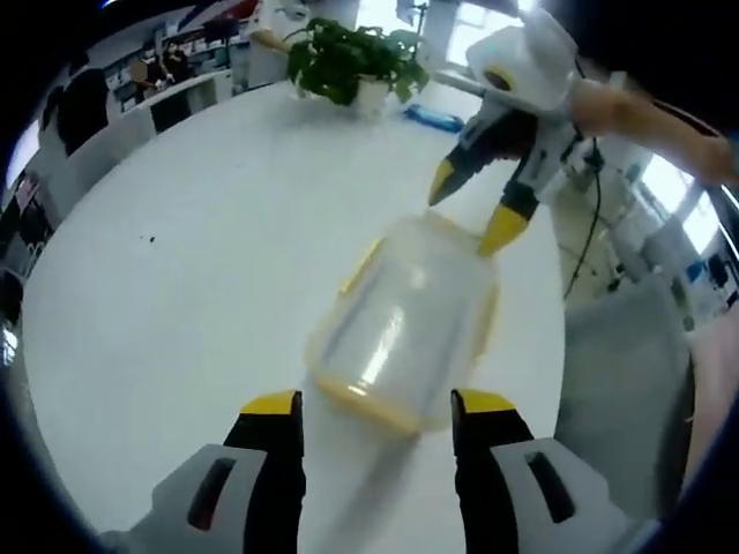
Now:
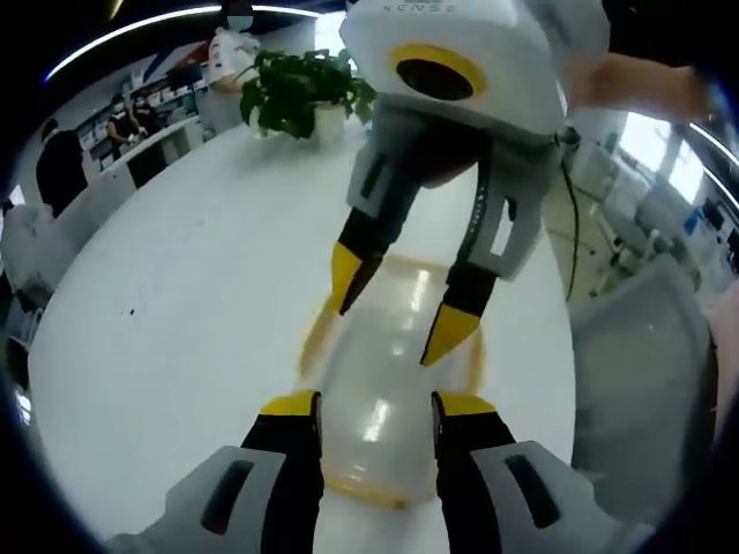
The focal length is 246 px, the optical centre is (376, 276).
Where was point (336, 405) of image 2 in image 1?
[354, 351]
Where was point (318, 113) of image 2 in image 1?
[361, 85]
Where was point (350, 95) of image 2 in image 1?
[394, 74]
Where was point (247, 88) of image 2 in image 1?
[297, 49]
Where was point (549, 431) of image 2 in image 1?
[535, 411]
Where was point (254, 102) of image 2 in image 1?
[302, 64]
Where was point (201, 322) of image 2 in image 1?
[227, 260]
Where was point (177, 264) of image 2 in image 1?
[205, 204]
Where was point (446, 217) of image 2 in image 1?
[469, 204]
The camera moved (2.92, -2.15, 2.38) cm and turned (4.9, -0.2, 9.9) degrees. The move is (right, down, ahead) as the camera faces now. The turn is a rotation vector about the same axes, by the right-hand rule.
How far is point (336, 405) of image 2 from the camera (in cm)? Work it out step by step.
Match in image 1: (354, 351)
Lens distortion: too large to triangulate
Depth ≈ 19.1 cm
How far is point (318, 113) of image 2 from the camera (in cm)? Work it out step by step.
Match in image 1: (361, 85)
Lens distortion: too large to triangulate
Depth ≈ 46.3 cm
